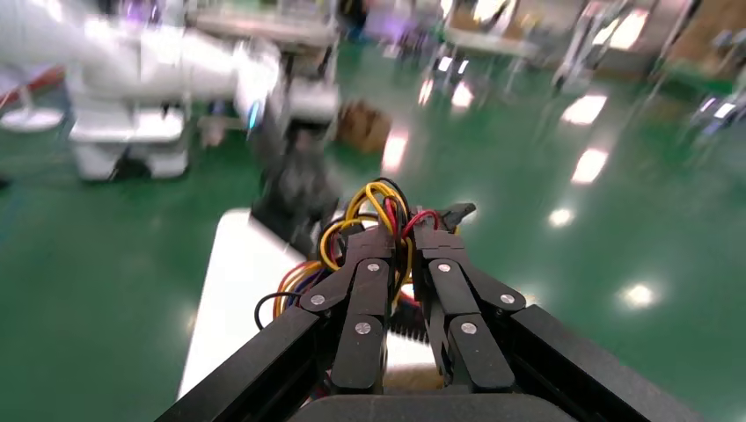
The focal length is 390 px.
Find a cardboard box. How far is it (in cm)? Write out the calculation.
Location: (363, 129)
Edge pixels: (354, 147), (372, 107)
Apparent size = sqrt((372 - 354)**2 + (147 - 107)**2) = 44 px
True size ~ 36.7 cm
Depth = focal length * true size / apparent size = 390 * 36.7 / 44 = 325.3 cm
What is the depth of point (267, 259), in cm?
99.4
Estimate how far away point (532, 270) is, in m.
2.33
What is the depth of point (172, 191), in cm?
242.2
